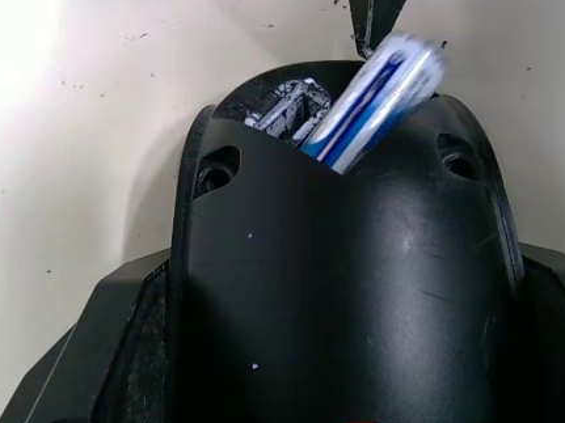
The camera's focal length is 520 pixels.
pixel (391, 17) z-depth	103 mm
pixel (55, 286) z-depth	106 mm
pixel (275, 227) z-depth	82 mm
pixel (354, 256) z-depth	79 mm
